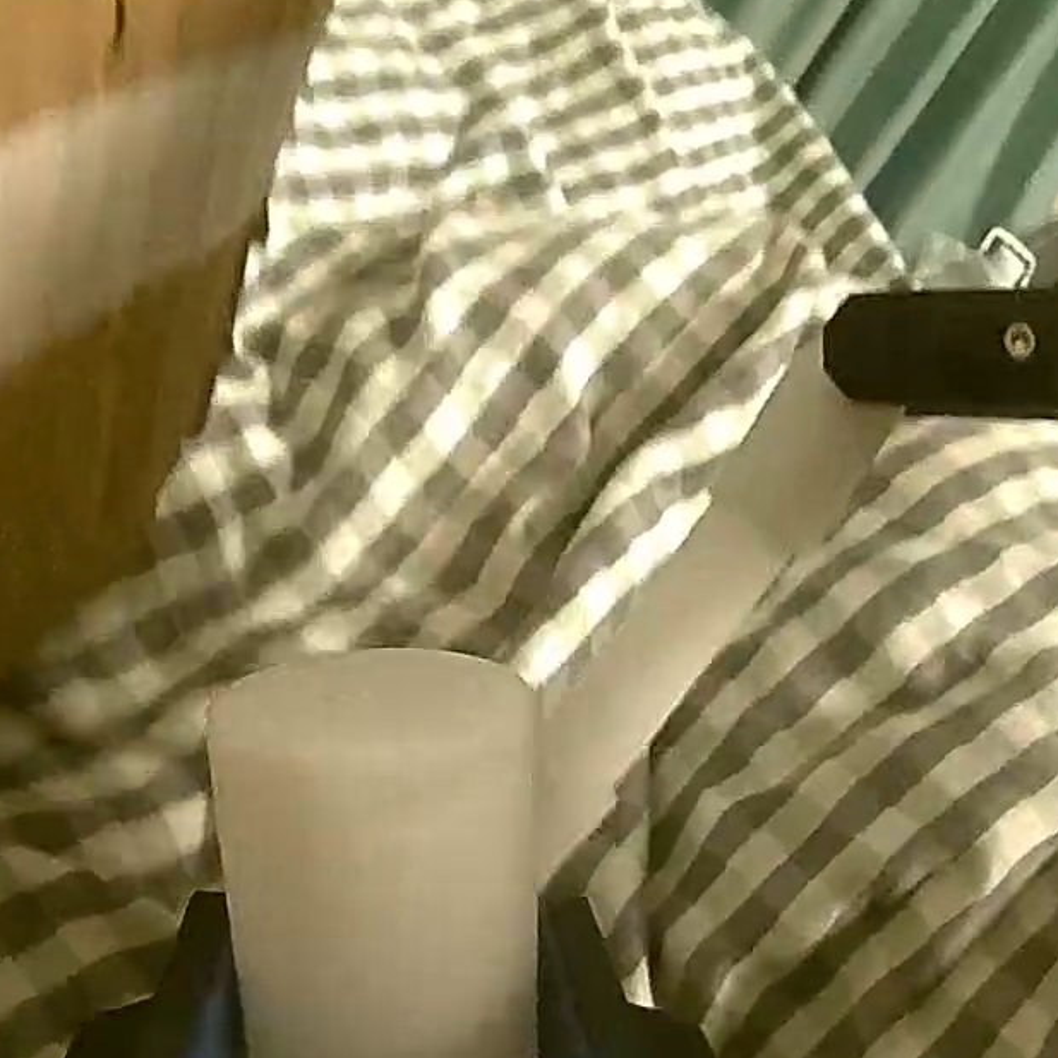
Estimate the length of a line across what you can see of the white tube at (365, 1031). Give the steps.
True span ≈ 2.9 cm
Opposite edges: (245, 1033), (533, 1030)
Span in pixels = √((533 - 245)² + (1033 - 1030)²) = 288 px
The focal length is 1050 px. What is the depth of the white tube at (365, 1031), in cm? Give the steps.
Distance = focal length × true span / span in pixels = 1050 × 2.9 / 288 = 10.6 cm
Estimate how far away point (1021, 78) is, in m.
1.50
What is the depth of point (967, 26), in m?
1.51
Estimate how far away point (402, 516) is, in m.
0.27
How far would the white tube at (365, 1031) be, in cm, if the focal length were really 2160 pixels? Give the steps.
Distance = focal length × true span / span in pixels = 2160 × 2.9 / 288 = 21.8 cm
